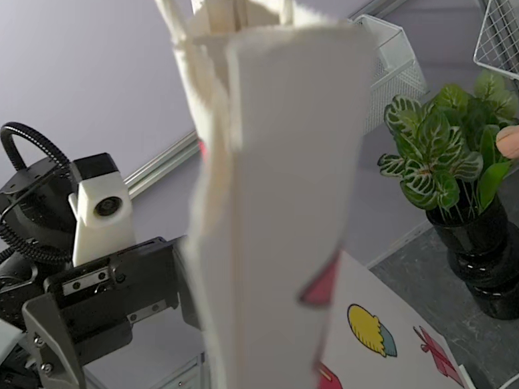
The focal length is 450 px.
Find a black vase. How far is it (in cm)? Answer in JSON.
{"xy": [489, 261], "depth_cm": 59.1}
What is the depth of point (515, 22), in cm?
74.5
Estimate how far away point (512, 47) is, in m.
0.75
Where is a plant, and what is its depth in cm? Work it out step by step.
Location: (449, 166)
Opposite edges: (437, 208), (455, 84)
Span in the image = √((455 − 437)² + (208 − 84)²) = 125 px
Actual span ≈ 15.0 cm
Depth = focal length × actual span ÷ span in the image = 450 × 15.0 ÷ 125 = 54.0 cm
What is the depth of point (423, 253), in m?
0.81
